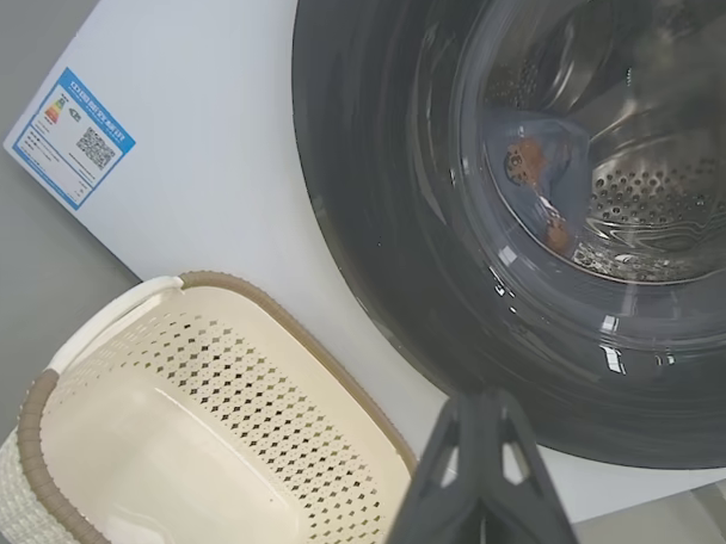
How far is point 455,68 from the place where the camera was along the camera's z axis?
0.37 meters

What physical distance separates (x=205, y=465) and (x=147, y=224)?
0.21m

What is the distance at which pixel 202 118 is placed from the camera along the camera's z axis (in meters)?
0.46

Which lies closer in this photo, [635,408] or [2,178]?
[635,408]

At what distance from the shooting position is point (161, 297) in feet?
1.42

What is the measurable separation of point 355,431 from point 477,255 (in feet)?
0.68

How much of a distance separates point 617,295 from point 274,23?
0.30 meters

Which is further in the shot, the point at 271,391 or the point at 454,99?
the point at 271,391

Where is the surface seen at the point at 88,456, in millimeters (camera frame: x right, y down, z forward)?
(-202, 140, 481)

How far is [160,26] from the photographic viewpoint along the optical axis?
0.43 meters

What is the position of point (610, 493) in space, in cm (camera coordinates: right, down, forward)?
(22.4, 20.5, 49.2)

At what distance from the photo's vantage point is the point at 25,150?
1.739 feet

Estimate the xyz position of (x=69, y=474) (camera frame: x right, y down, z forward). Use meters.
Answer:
(-0.210, 0.149, 0.467)

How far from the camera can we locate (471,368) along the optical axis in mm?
418

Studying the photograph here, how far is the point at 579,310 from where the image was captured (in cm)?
42.0

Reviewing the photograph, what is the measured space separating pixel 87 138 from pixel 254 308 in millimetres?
180

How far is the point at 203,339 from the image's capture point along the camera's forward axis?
0.51 metres

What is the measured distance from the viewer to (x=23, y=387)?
0.47m

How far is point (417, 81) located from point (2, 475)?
1.104 ft

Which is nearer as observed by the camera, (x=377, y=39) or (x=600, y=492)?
(x=377, y=39)

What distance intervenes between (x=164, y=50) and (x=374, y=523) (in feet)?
1.30
